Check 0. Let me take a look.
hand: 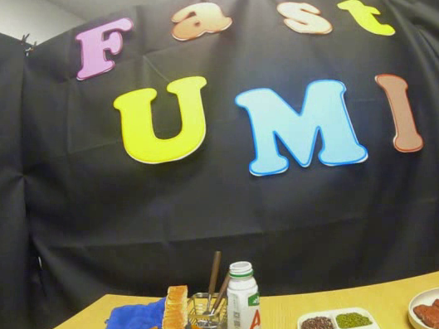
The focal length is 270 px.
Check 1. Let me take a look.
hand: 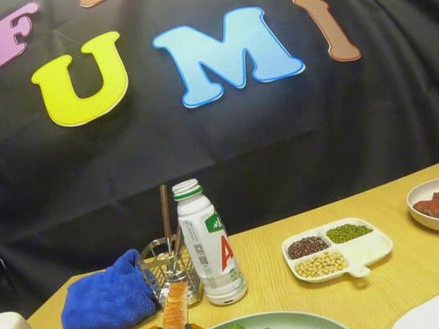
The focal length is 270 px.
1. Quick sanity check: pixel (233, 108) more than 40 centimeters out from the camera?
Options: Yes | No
Yes
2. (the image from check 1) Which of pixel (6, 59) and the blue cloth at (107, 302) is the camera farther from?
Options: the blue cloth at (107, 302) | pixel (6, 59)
pixel (6, 59)
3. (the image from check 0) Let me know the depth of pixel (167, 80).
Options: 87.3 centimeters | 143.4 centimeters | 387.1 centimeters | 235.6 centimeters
87.3 centimeters
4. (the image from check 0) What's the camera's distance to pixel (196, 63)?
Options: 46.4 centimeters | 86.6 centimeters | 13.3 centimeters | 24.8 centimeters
86.6 centimeters
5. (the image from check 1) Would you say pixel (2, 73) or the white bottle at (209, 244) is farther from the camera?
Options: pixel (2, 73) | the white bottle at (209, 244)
pixel (2, 73)
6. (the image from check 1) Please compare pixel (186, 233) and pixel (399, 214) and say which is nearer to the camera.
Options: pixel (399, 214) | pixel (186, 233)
pixel (186, 233)
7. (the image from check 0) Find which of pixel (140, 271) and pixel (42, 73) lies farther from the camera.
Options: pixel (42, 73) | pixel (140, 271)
pixel (42, 73)
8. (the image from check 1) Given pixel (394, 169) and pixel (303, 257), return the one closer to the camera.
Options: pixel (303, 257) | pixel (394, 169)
pixel (303, 257)
